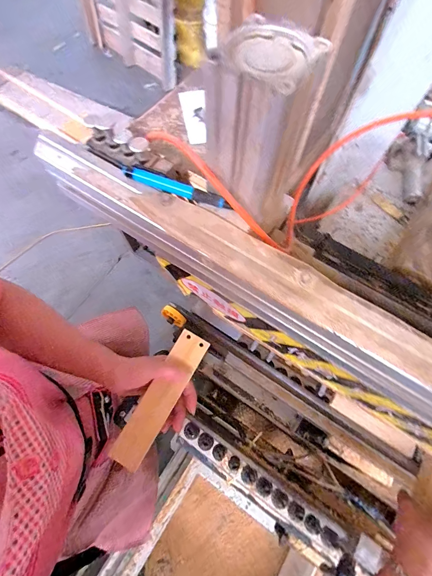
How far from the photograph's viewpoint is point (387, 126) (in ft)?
1.957

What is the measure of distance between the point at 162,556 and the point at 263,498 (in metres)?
0.922

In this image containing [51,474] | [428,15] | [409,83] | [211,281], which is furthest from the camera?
[409,83]

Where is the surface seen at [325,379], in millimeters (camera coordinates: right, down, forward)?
(144, 120, 357)

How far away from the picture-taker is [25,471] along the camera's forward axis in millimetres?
206

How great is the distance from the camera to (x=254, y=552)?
3.476 feet

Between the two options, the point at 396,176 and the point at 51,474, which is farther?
the point at 396,176

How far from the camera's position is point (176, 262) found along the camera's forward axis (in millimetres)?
339

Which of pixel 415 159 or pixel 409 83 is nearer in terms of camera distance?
pixel 409 83

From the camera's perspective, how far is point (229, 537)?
3.588 ft

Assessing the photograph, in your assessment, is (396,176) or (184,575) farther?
(184,575)

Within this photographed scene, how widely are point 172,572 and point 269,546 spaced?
389mm

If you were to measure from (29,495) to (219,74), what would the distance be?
1.085 feet

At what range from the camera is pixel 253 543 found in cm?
107.1

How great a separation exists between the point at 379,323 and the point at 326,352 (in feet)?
0.261

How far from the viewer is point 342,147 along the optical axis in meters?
0.673

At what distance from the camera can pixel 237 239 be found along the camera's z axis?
0.262 meters

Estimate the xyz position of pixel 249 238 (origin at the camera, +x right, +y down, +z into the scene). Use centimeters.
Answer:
(3.2, -4.7, 26.2)

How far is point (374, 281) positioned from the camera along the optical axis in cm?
47.0

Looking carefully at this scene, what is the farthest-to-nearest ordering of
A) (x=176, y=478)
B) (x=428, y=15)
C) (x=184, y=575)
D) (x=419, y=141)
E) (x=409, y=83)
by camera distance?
(x=184, y=575), (x=176, y=478), (x=419, y=141), (x=409, y=83), (x=428, y=15)

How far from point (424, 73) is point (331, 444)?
2.348 feet

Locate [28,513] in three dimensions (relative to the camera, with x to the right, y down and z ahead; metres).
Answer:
(-0.140, 0.167, 0.203)

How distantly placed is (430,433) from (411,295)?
0.237 meters
